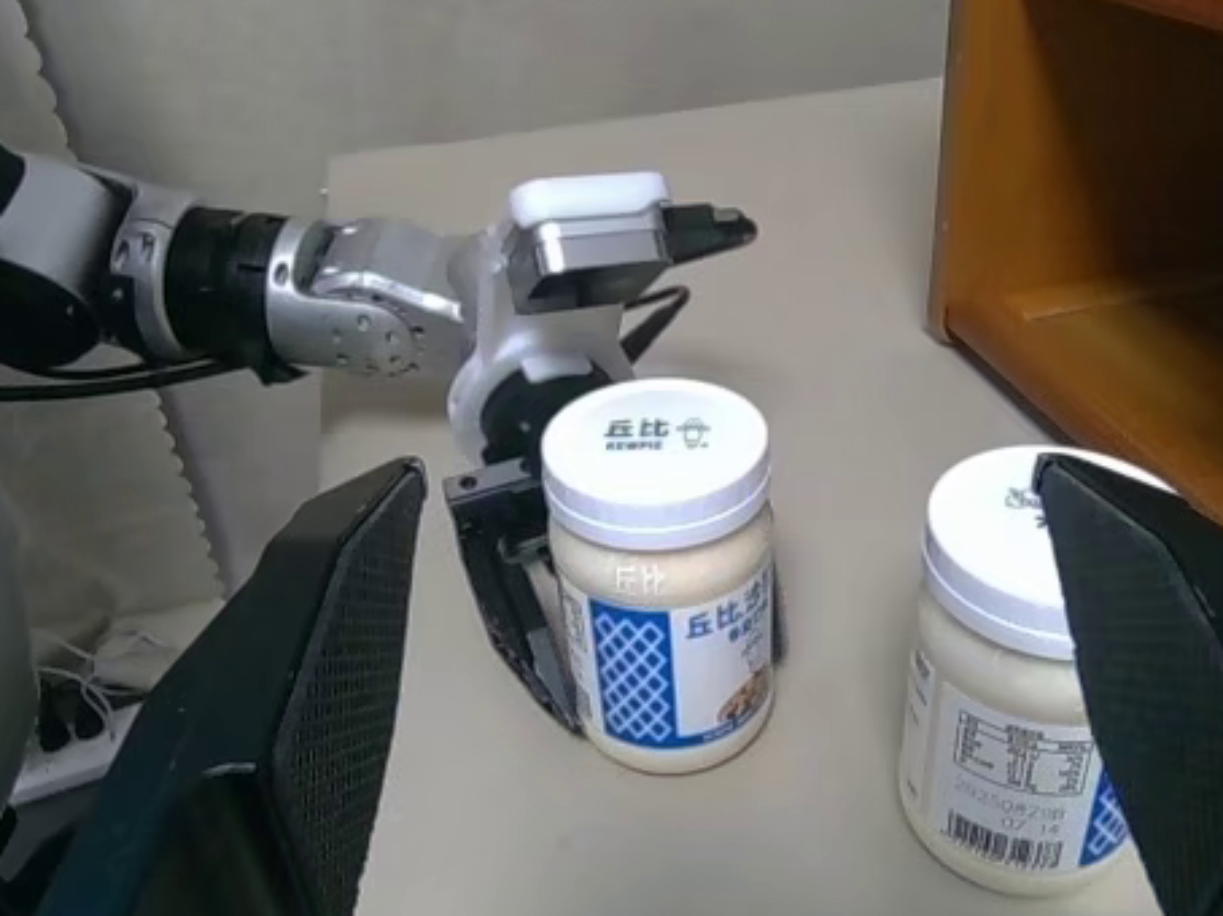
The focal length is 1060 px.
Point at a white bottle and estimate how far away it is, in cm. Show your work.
Position in the image: (650, 462)
Endpoints: (651, 380), (670, 770)
Span in the image = √((670 - 651)² + (770 - 380)²) = 390 px
Real span ≈ 9.8 cm
Distance = focal length · real span / span in the image = 1060 · 9.8 / 390 = 26.6 cm
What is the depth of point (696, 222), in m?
0.30
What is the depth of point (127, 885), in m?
0.06
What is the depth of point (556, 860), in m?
0.25
